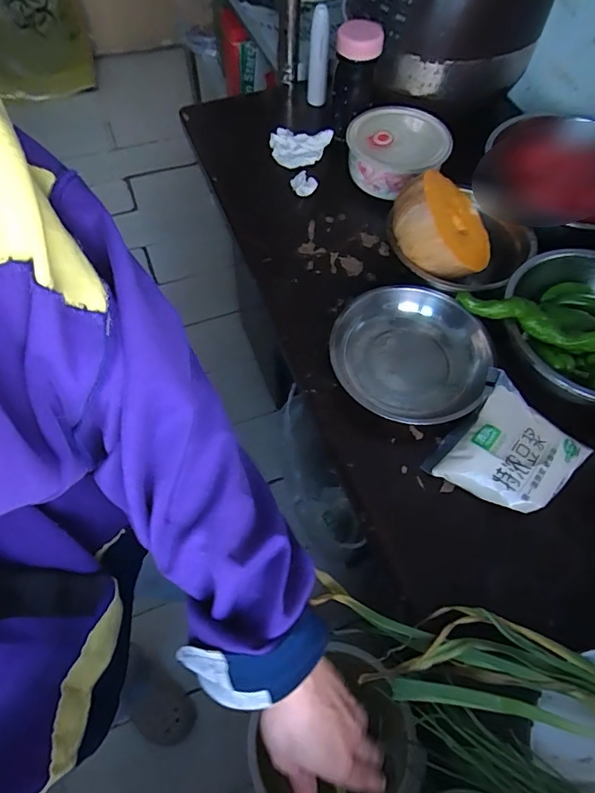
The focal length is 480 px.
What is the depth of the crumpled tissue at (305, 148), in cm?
78.1
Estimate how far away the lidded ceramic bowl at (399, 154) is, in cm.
74.0
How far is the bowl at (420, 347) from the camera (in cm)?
58.5
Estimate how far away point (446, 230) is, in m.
0.599
